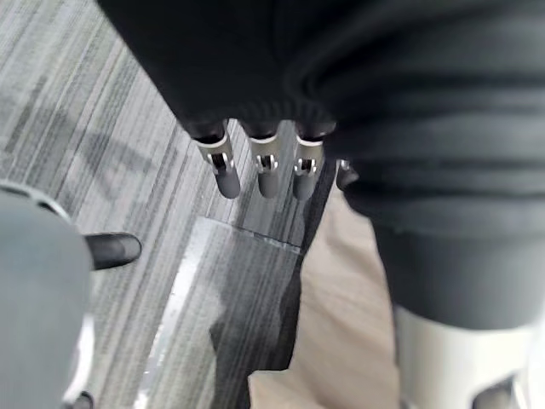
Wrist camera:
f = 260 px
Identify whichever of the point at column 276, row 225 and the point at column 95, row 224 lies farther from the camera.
The more distant is the point at column 276, row 225.
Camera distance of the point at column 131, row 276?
The depth is 53.3 centimeters.
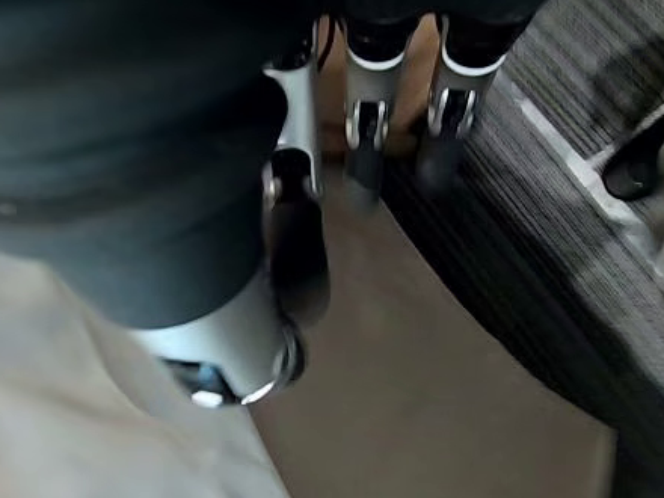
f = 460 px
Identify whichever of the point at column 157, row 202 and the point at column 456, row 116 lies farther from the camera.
The more distant is the point at column 456, row 116.
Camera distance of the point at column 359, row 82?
The depth is 15.9 centimeters.
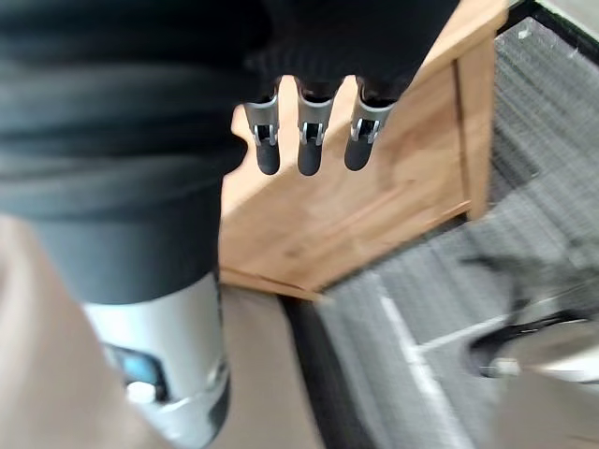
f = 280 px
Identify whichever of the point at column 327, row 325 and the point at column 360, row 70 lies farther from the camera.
The more distant is the point at column 327, row 325.
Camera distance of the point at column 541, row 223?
The depth is 60.2 centimeters.
